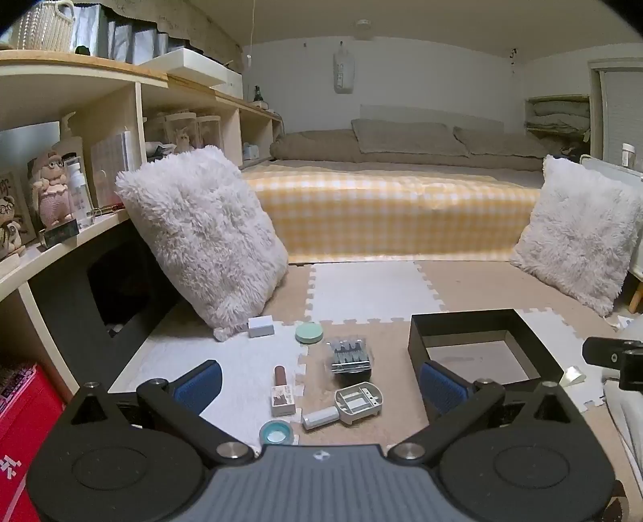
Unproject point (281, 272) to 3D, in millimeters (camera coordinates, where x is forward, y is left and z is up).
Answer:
(688, 90, 47)

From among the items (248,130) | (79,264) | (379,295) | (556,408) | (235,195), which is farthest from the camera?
(248,130)

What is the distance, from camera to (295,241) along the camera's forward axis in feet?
2.678

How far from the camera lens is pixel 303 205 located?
2.430 ft

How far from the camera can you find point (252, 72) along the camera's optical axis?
67.83 inches

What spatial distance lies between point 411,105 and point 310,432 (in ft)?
7.326

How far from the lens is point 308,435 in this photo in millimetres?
352

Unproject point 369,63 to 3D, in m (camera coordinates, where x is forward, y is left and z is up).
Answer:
(1.663, -0.350, 1.649)

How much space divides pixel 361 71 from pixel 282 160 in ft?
3.077

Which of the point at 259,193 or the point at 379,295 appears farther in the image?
the point at 259,193

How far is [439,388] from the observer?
11.7cm

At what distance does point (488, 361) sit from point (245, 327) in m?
0.447

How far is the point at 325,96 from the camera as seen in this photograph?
1.803 metres

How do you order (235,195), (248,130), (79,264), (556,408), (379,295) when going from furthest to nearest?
(248,130)
(379,295)
(235,195)
(79,264)
(556,408)

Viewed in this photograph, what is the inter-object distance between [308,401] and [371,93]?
213.6 cm

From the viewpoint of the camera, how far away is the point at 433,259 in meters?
0.824

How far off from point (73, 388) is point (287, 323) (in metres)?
0.408

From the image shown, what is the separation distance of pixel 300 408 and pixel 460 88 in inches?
94.92

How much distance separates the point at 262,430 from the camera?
35.0cm

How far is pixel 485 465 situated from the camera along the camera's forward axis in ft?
0.160

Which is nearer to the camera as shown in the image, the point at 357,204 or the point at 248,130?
the point at 357,204

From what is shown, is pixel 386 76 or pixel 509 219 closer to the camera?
pixel 509 219

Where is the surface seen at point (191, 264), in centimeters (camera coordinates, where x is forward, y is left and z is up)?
(47.7, 22.2, 4.8)
